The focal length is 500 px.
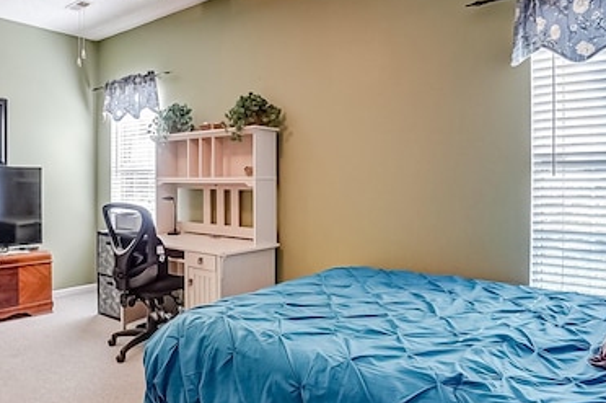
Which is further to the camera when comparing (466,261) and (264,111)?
(264,111)

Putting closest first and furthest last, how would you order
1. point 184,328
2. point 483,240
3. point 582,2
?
point 184,328
point 582,2
point 483,240

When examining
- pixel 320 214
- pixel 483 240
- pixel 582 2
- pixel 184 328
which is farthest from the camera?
pixel 320 214

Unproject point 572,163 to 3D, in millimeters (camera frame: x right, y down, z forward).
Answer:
(1354, -193, 2645)

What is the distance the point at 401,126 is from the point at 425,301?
1266 mm

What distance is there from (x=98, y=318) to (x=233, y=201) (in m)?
1.63

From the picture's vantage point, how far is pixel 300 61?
3628mm

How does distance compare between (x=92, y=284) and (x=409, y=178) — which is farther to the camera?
(x=92, y=284)

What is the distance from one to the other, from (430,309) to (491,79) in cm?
139

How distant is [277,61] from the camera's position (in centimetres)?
377

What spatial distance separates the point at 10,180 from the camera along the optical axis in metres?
4.18

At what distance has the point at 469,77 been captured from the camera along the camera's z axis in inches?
114

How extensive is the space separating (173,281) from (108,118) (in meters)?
2.46

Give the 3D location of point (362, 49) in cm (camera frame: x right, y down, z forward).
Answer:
(38, -101, 332)

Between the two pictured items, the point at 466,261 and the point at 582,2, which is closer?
the point at 582,2

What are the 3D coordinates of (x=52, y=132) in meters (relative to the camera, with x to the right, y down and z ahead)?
(-2.58, -0.71, 4.90)

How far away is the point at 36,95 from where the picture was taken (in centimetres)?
475

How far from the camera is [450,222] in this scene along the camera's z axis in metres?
3.00

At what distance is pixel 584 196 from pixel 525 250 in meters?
0.39

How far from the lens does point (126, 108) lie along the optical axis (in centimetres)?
478

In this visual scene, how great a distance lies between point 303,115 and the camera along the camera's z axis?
3.64 m

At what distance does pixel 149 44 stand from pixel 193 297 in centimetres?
265

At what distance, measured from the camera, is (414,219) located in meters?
3.13
